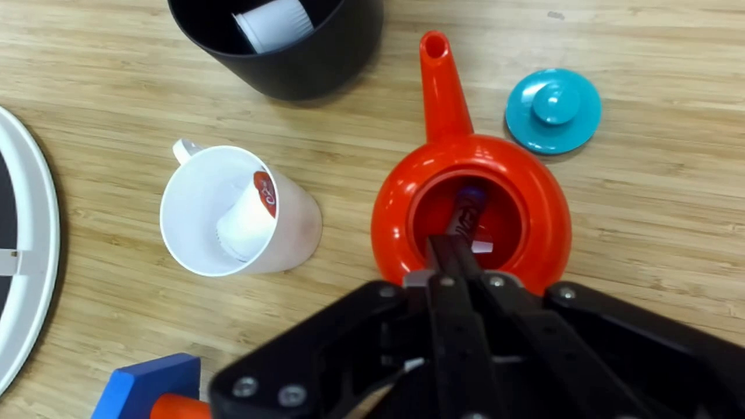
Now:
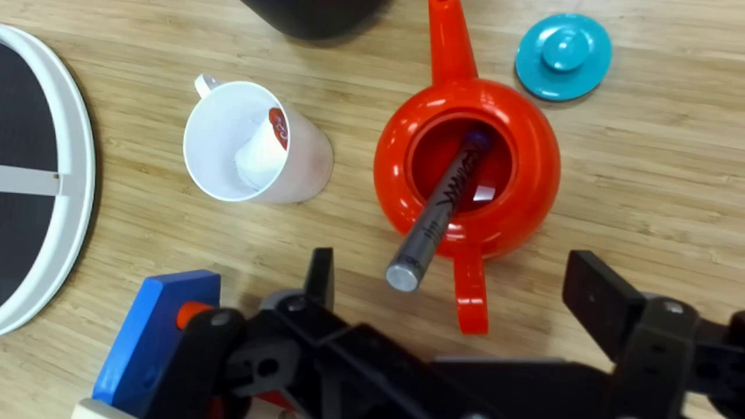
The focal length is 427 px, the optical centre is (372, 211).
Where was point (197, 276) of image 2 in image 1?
[174, 363]
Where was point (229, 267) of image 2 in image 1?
[209, 347]
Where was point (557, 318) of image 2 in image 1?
hidden
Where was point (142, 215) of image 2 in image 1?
[111, 291]
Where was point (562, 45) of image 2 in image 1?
[552, 99]
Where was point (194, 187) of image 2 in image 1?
[170, 259]
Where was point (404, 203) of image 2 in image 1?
[405, 268]
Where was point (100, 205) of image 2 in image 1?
[64, 283]
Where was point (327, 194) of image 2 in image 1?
[317, 260]
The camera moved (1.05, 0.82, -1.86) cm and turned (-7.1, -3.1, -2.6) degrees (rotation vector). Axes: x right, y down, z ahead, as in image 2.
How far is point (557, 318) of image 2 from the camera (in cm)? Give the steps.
Same point in image 1: hidden, so can't triangulate
Depth ≈ 27.8 cm
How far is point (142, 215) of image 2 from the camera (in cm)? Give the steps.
Same point in image 1: (111, 291)
Lens distortion: small
Corrected for the turn = (111, 291) rotated by (7.1, 3.1, 2.6) degrees = (143, 225)
Disparity in y = 225 − 215 = 10 px
Pixels from centre = 225 − 211 = 14 px
Depth = (focal length × move down − pixels from centre × move ahead) / disparity = (427 × 0.82 − 14 × (-1.86)) / 10 = (350.14 − (-26.04)) / 10 = 376.18 / 10 = 37.6 cm
